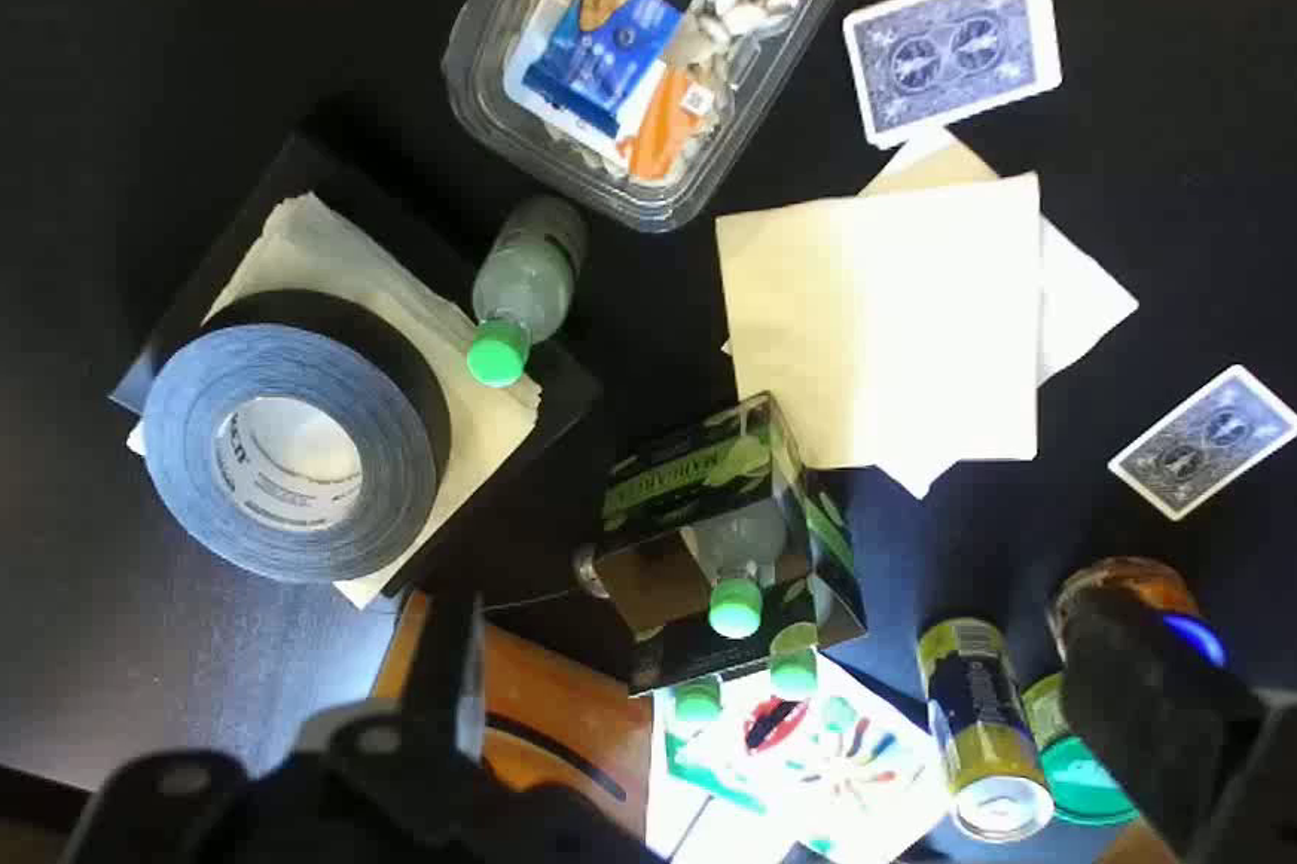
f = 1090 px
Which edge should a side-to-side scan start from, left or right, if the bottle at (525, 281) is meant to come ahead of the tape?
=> Right.
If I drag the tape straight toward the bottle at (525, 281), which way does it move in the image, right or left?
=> Right.
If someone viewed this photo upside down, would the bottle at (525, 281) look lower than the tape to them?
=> Yes.
